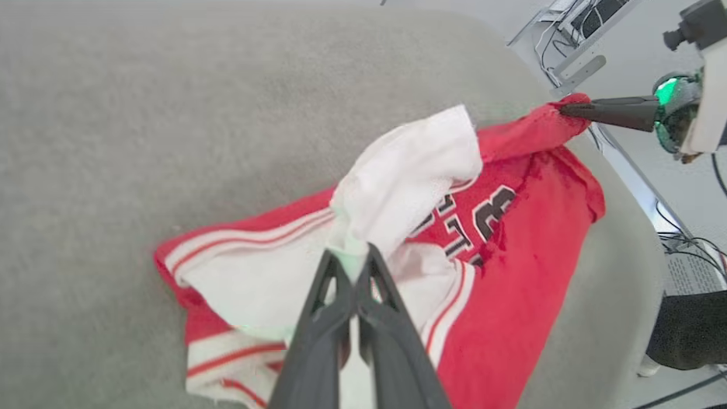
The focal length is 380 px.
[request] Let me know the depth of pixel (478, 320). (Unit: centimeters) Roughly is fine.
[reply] 24 cm
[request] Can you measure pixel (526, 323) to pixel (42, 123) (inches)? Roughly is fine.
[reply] 12 in
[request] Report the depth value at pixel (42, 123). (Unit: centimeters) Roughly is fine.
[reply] 20 cm
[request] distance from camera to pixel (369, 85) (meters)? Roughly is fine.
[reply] 0.34 m
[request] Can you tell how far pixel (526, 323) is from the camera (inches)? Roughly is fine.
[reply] 10 in
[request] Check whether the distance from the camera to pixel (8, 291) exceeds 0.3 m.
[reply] no
